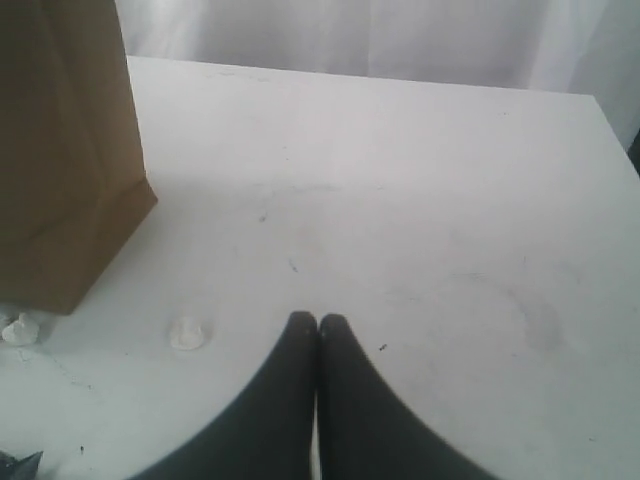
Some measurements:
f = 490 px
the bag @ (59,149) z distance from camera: 13.0 inches
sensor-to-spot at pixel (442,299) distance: 15.6 inches
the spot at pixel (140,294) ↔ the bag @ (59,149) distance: 5.1 inches
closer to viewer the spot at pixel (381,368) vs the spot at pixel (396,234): the spot at pixel (381,368)
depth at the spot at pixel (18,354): 14.4 inches
